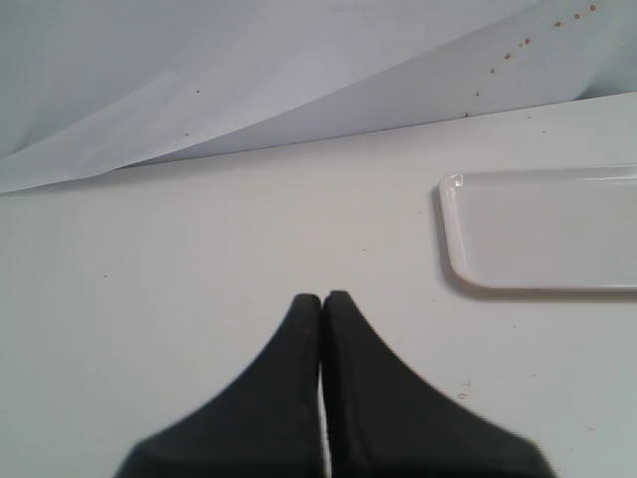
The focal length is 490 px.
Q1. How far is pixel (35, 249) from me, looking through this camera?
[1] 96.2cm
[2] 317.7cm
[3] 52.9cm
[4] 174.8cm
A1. [3] 52.9cm

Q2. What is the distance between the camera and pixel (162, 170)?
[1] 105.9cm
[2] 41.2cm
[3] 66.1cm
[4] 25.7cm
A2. [3] 66.1cm

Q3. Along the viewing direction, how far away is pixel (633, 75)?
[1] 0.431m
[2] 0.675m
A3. [2] 0.675m

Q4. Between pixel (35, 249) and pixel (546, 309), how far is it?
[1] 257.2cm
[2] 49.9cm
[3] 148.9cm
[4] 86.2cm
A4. [2] 49.9cm

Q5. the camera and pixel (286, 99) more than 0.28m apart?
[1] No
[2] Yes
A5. [2] Yes

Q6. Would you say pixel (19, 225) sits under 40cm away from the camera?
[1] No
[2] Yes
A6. [1] No

